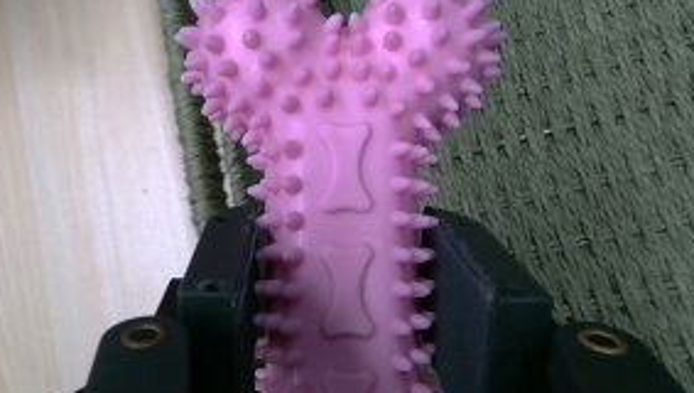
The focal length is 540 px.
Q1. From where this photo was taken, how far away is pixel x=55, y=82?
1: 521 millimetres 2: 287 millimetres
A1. 2

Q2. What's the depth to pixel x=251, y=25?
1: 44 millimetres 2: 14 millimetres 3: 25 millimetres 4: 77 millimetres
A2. 4

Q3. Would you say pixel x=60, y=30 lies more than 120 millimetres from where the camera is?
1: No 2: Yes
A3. 2

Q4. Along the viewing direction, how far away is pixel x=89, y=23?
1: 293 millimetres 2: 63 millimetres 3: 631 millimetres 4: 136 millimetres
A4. 1

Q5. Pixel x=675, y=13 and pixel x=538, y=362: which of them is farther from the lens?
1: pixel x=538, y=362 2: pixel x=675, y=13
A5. 2

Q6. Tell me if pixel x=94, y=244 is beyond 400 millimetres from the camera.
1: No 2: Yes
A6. 1

